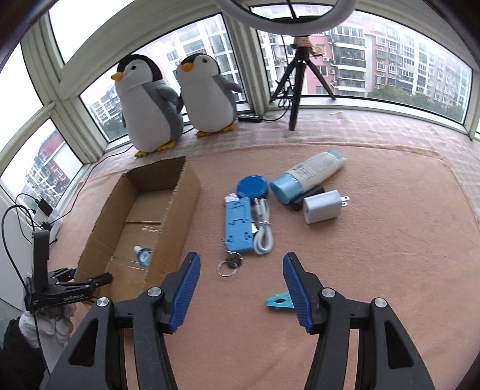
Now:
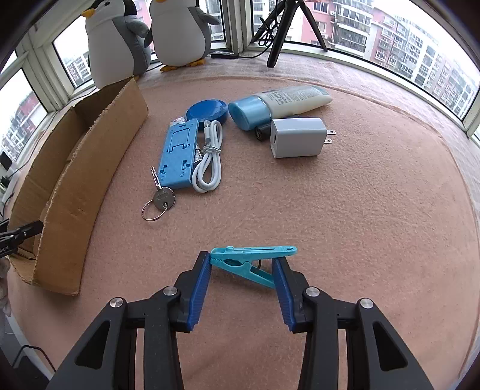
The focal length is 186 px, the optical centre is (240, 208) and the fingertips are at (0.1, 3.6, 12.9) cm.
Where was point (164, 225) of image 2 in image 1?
[236, 278]
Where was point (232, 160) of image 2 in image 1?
[279, 228]
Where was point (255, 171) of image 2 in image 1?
[295, 235]
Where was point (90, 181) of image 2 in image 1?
[171, 249]
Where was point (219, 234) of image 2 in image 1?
[277, 282]
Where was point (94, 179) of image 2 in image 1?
[173, 247]
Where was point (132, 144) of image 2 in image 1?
[194, 214]
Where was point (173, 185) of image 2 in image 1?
[240, 250]
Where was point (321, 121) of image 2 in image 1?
[337, 192]
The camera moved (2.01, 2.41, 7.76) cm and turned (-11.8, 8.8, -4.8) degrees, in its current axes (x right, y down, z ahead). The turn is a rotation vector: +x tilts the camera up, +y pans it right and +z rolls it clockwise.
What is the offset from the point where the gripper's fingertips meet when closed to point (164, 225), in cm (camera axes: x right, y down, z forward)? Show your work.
In image 1: (236, 278)
Lens distortion: too large to triangulate
Estimated depth ≈ 14.7 cm
Right of the camera ≈ -6.5 cm
Down from the camera ≈ 1.4 cm
Offset = (right, down, depth) - fingertips = (-6.5, 1.4, 14.7) - (0.1, 3.6, 12.9) = (-6.6, -2.2, 1.8) cm
Would the fingertips close on that exact spot? no
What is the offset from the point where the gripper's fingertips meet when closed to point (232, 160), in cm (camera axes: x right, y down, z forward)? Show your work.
In image 1: (279, 228)
Lens distortion: too large to triangulate
Estimated depth ≈ 17.2 cm
Right of the camera ≈ -0.8 cm
Down from the camera ≈ -4.6 cm
Offset = (right, down, depth) - fingertips = (-0.8, -4.6, 17.2) - (0.1, 3.6, 12.9) = (-0.9, -8.2, 4.3) cm
Would the fingertips close on that exact spot? no
